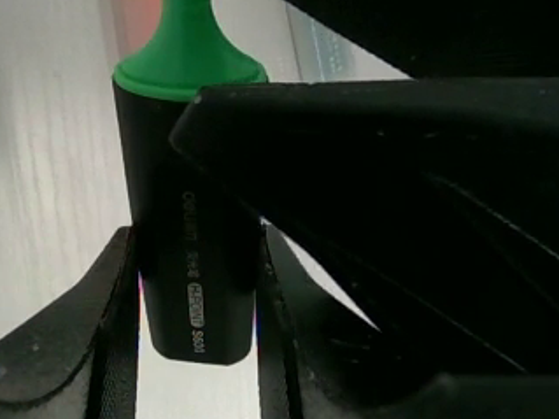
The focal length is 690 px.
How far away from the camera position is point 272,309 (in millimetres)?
108

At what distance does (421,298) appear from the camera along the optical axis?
0.107 metres

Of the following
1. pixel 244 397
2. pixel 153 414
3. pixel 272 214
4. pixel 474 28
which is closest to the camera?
pixel 272 214

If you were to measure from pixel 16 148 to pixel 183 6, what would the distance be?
5.15 inches

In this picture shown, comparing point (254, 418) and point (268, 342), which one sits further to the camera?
point (254, 418)

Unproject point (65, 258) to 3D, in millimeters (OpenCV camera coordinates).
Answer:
(-76, 17, 238)

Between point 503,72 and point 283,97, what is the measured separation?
0.064 meters

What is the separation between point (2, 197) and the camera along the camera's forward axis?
21.8 centimetres

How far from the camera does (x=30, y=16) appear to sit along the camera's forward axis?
207 mm

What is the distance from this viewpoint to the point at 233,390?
30.3 centimetres

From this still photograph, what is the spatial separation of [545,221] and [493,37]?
0.057m

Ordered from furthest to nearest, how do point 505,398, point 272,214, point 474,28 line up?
point 474,28 > point 272,214 > point 505,398

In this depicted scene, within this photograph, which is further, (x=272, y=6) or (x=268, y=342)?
(x=272, y=6)

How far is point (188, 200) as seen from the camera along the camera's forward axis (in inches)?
5.01

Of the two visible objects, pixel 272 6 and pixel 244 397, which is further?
pixel 244 397

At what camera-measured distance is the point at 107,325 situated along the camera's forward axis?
3.69 inches

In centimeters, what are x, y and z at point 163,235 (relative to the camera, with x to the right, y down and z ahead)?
(-2.3, 0.5, 13.3)

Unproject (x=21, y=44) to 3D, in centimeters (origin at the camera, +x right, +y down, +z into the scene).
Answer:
(-8.2, -5.2, 20.8)

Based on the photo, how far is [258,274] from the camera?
13.6 cm

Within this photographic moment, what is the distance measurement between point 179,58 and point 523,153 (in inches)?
2.21

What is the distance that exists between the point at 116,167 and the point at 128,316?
142 millimetres

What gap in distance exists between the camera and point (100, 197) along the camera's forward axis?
239mm

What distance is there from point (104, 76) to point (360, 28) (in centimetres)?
11.4
